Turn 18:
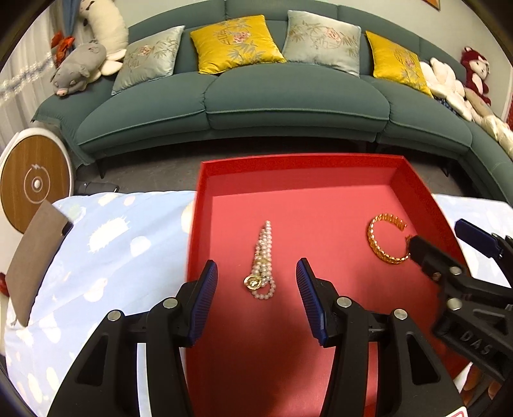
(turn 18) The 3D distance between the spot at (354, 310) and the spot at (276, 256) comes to 11.0 cm.
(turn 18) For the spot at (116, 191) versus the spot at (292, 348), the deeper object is the spot at (116, 191).
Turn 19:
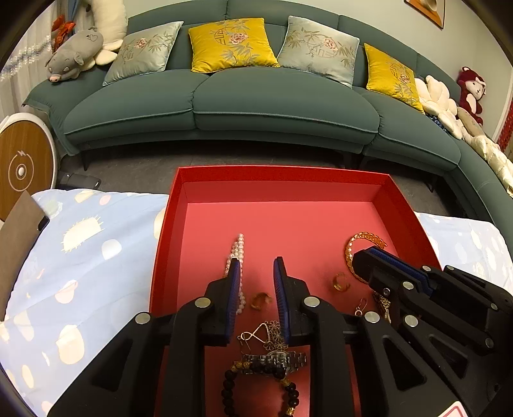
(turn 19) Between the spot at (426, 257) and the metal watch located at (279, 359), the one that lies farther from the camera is the spot at (426, 257).
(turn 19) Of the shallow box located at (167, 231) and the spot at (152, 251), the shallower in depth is the shallow box located at (167, 231).
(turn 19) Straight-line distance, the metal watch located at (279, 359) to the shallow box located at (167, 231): 12.2 cm.
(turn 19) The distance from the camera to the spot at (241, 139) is 71.4 cm.
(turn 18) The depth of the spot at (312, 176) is 21.2 cm.
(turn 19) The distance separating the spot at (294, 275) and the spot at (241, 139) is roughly 65.0 cm.
